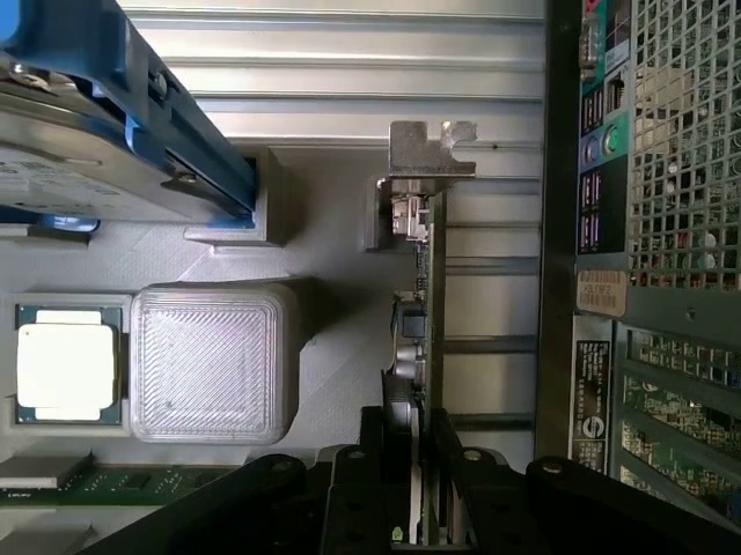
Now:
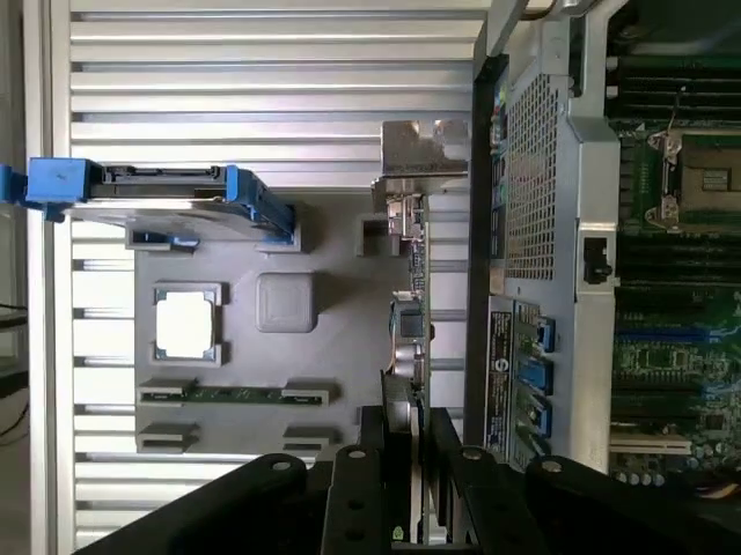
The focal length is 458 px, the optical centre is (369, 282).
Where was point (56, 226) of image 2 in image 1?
out of view
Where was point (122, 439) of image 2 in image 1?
out of view
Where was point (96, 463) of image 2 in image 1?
out of view
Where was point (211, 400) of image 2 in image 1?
[108, 501]
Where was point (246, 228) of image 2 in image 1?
[154, 188]
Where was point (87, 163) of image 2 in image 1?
out of view
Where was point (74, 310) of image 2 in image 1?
out of view
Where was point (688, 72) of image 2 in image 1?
out of view
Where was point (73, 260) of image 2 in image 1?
out of view
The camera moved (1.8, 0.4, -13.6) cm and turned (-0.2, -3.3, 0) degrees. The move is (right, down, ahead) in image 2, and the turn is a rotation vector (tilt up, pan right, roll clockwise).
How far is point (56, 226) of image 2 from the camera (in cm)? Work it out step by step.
In image 1: out of view, so can't triangulate
Depth ≈ 36.7 cm
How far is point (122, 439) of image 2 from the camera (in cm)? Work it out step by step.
In image 1: out of view, so can't triangulate
Depth ≈ 36.9 cm
